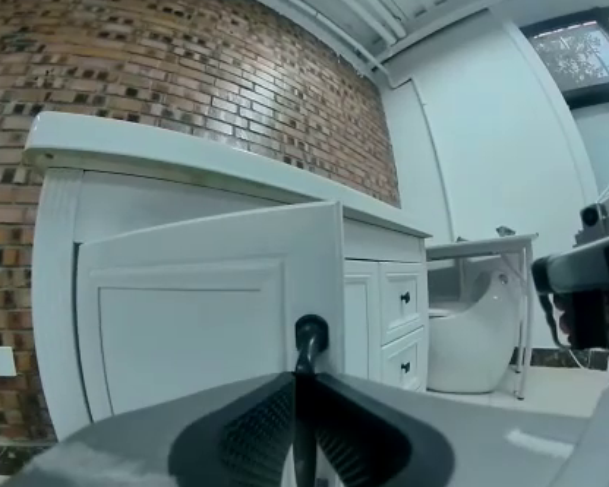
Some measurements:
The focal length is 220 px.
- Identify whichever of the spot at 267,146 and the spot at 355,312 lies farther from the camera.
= spot at 267,146
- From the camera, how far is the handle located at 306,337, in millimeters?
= 109
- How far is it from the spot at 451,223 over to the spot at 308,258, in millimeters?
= 1647
